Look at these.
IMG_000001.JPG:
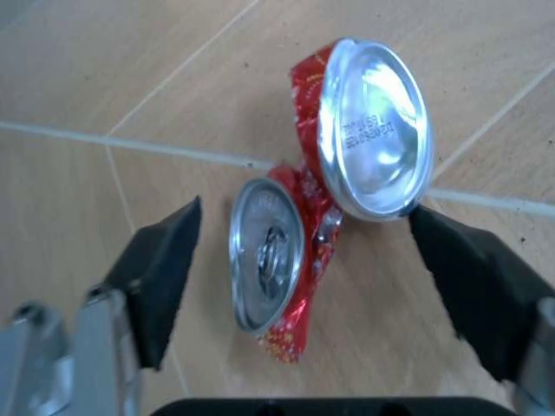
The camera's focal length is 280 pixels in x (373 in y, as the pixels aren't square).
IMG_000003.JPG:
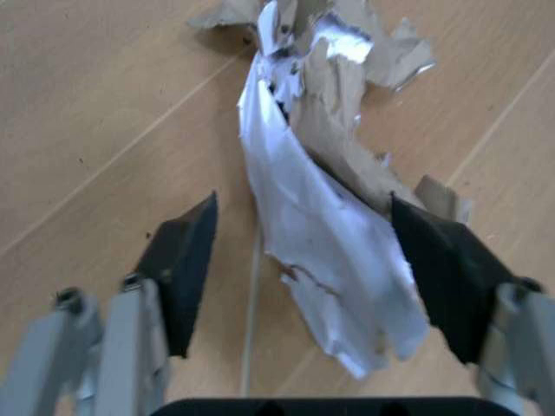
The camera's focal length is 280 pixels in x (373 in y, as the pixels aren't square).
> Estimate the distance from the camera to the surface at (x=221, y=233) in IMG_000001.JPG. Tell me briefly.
Roughly 14.9 cm from the viewpoint.
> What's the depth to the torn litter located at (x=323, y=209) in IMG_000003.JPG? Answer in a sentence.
It's roughly 13.4 cm from the lens.
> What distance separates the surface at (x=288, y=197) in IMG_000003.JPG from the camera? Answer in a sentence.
It's roughly 14.4 cm from the lens.
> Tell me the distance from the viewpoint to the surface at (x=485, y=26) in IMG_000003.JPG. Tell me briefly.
About 18.3 cm from the camera.
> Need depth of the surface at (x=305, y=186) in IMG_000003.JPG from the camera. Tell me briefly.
Estimated at 13.8 cm.
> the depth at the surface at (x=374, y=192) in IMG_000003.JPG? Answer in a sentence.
It's roughly 13.5 cm from the lens.
